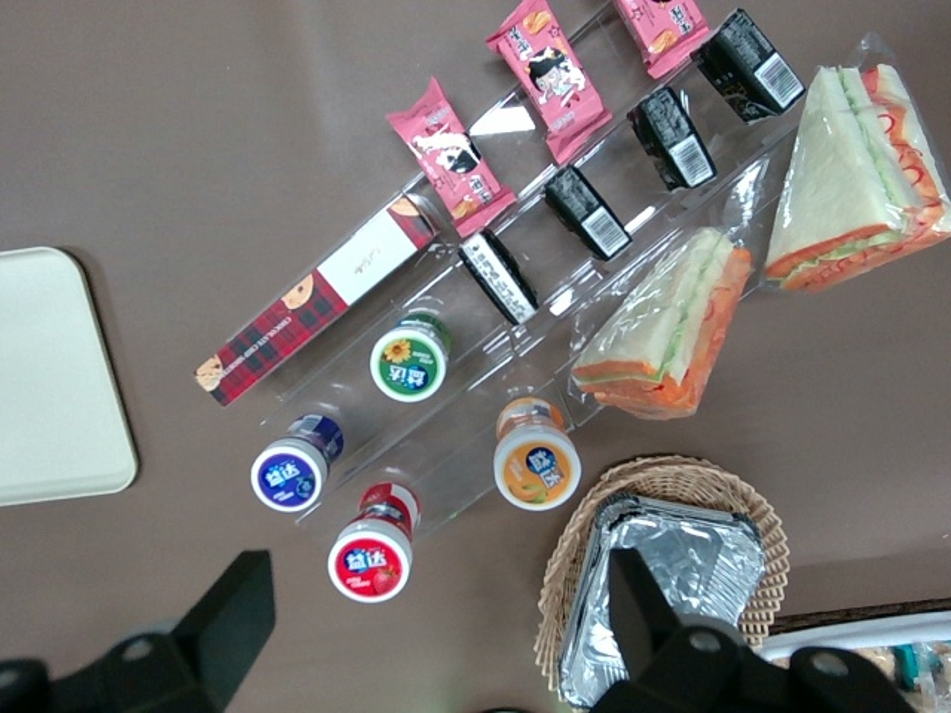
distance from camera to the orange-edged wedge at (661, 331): 33cm
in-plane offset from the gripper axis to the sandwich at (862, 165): right: 23cm, up: 14cm
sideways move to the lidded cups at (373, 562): left: 6cm
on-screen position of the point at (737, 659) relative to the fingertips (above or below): below
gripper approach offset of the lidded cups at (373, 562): 21cm
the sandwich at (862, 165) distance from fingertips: 33cm
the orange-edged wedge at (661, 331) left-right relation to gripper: right
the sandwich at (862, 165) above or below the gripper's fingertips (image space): above
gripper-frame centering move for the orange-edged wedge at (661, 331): right: 11cm, up: 4cm
